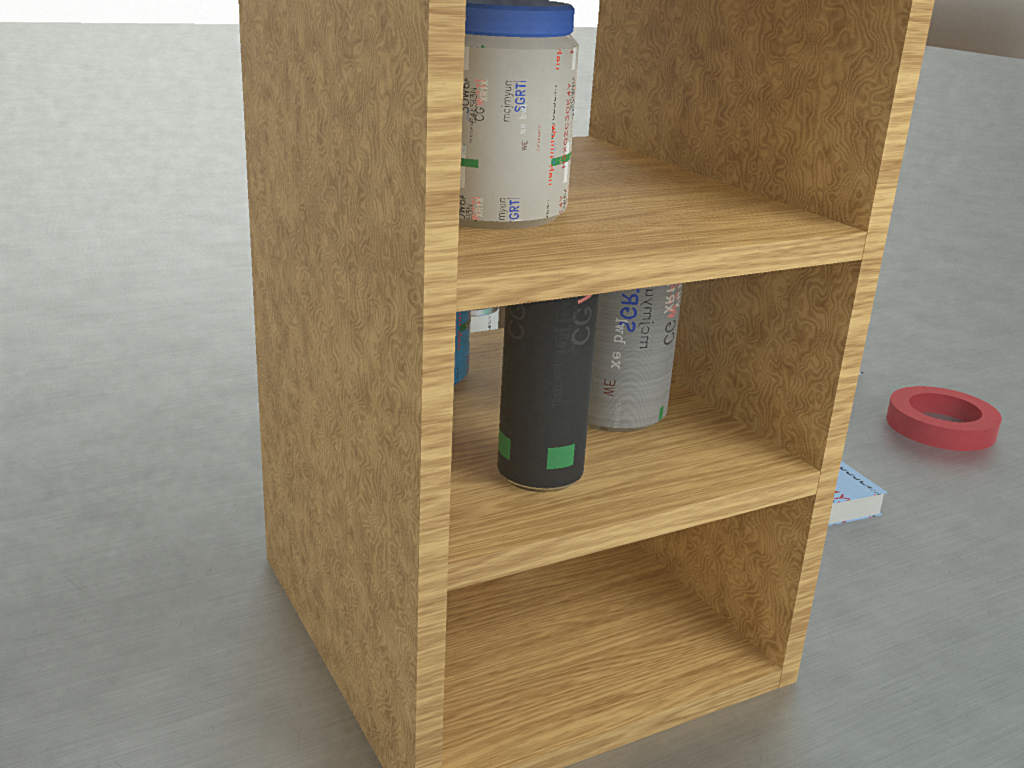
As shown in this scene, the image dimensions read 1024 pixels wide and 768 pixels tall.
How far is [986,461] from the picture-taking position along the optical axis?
106.9 centimetres

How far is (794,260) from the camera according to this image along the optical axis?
57.4 cm

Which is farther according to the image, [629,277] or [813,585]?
[813,585]

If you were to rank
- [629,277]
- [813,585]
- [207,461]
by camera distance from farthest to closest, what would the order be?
[207,461], [813,585], [629,277]

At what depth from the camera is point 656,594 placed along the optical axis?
792mm

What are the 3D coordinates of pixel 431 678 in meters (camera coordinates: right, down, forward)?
(-0.044, 0.160, 0.561)

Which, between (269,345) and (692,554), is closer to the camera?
(269,345)

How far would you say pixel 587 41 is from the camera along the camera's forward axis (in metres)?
5.168

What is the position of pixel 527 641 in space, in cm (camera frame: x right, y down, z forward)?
(1.1, 18.3, 73.1)

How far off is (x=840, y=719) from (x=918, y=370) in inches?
27.77

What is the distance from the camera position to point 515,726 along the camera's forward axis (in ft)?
2.140

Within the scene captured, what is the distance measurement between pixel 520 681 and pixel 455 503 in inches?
6.58

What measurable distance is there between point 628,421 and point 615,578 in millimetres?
180

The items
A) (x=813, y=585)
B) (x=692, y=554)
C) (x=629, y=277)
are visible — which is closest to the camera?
(x=629, y=277)

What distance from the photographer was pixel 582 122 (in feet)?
9.503

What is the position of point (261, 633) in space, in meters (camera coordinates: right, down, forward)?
(-0.182, 0.182, 0.750)

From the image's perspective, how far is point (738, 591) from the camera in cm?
74.8

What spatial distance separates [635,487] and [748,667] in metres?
0.187

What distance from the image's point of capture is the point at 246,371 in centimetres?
118.3

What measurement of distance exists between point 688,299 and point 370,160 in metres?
0.319

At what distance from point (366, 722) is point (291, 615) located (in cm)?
14.4

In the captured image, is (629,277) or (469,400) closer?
(629,277)

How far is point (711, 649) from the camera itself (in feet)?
2.407
